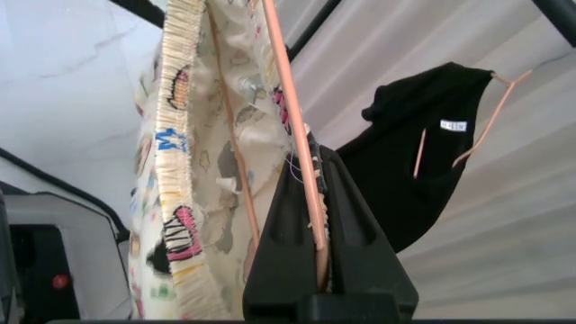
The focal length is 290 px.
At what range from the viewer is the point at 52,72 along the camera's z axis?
102.4 centimetres

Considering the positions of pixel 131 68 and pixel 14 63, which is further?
pixel 131 68

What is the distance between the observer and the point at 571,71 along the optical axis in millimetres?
648

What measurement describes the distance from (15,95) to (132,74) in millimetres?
410

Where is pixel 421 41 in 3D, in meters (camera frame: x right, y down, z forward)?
(0.425, -0.375, 0.899)

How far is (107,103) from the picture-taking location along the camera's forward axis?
43.73 inches

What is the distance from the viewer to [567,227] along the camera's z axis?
0.724m

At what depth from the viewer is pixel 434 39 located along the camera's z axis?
0.868 m

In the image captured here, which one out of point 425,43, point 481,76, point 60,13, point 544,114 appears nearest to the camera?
point 481,76

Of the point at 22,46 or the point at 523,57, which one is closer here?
the point at 523,57

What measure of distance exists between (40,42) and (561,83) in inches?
63.27

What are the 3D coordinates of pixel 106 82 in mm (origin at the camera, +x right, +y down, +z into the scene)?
(-716, -315, 1141)

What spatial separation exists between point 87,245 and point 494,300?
1.178 meters

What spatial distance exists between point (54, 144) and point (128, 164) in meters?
0.229

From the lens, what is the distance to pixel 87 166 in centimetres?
98.4

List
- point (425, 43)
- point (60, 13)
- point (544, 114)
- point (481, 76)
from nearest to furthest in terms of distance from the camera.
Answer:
point (481, 76)
point (544, 114)
point (425, 43)
point (60, 13)

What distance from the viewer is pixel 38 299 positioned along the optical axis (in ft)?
1.962

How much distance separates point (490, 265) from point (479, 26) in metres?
0.704

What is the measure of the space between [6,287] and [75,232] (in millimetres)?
483

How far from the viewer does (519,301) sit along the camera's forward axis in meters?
0.836

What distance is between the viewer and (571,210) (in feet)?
2.336

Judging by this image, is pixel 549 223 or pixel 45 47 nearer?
pixel 549 223

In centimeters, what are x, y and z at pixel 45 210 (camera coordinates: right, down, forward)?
(-58.1, 11.8, 68.5)
